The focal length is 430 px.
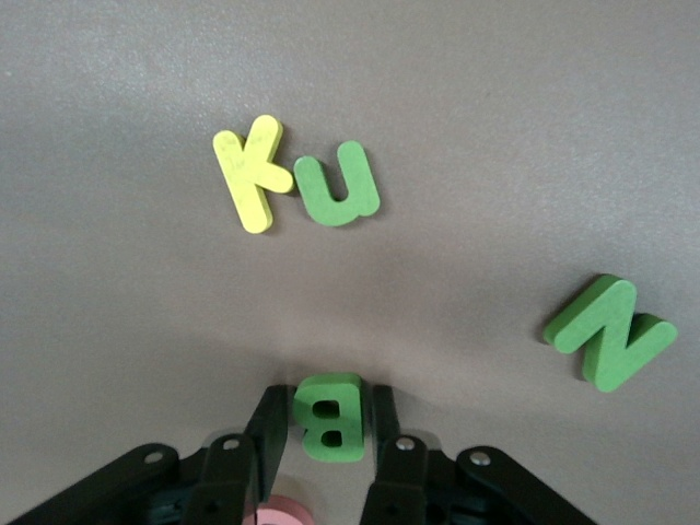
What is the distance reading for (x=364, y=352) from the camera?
15.2cm

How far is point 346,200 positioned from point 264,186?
0.087ft

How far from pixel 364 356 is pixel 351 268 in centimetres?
3.2

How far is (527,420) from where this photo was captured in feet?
0.507

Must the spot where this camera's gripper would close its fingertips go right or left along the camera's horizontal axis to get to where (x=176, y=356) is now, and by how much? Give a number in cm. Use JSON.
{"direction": "left", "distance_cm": 5.5}

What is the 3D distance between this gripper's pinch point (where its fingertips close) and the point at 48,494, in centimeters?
11.8

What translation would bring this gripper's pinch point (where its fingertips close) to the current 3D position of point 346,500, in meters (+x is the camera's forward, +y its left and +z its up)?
(0.001, -0.007, -0.029)

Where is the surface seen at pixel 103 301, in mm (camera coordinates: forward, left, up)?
(153, 91, -12)

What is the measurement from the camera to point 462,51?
13.0 cm

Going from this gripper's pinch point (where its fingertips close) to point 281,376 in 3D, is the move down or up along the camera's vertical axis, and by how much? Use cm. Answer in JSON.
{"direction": "up", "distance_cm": 2.2}

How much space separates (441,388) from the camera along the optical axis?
154 millimetres

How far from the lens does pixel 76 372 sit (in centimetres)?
15.9

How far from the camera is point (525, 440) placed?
0.513 ft

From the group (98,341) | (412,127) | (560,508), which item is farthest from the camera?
(98,341)

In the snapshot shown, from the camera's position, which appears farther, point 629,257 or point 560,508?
point 629,257

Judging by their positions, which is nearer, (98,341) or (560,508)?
(560,508)

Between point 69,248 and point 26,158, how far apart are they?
3.3 centimetres

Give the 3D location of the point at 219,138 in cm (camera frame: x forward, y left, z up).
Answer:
(13.1, 4.2, 4.0)

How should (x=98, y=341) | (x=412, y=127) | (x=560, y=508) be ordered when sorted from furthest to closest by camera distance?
(x=98, y=341)
(x=412, y=127)
(x=560, y=508)

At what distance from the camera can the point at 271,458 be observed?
0.138 meters

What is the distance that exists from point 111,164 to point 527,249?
0.471 feet

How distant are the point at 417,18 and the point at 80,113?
0.372 feet

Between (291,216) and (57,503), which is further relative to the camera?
(291,216)

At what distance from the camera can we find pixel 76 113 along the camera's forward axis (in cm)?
13.9

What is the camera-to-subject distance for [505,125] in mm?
134

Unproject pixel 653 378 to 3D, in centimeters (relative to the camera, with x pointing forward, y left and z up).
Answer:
(14.9, -10.7, -4.0)

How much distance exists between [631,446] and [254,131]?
17.3 cm
